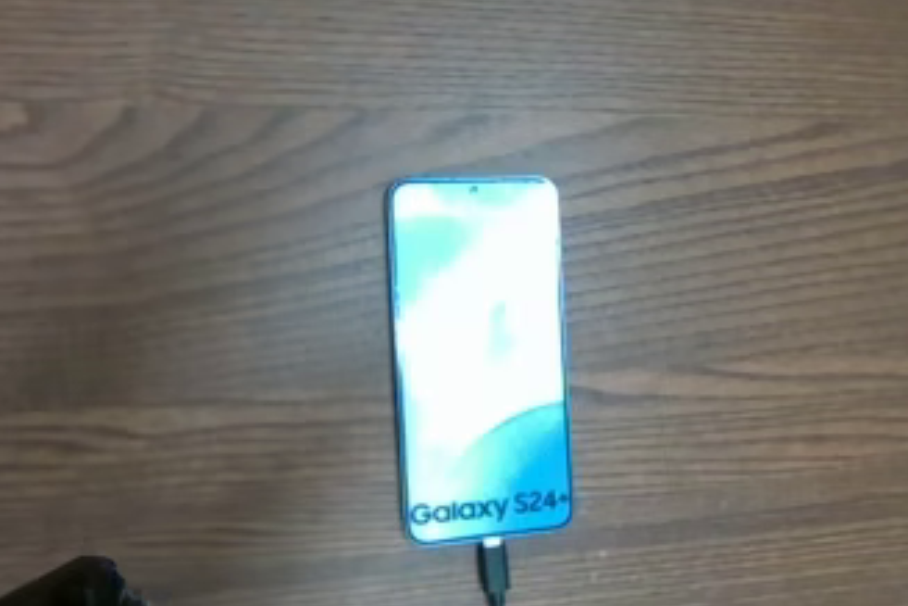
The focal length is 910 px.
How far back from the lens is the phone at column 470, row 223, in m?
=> approx. 0.399m
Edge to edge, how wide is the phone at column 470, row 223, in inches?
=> approx. 2.9in
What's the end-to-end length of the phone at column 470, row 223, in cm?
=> approx. 15.6cm
